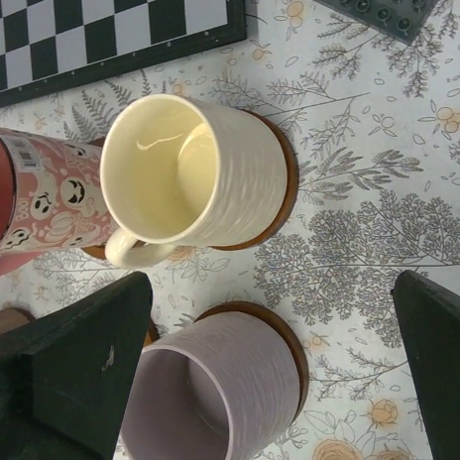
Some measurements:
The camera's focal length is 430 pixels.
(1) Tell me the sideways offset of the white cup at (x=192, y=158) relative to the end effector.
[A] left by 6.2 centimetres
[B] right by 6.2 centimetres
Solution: A
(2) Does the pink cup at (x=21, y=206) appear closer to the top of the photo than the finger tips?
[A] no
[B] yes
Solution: B
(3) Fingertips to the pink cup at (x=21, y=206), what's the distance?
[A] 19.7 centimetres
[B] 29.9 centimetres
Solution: A
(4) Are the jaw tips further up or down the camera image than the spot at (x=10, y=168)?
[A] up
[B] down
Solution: B
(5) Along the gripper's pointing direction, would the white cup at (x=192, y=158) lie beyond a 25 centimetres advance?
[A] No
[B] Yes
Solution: A
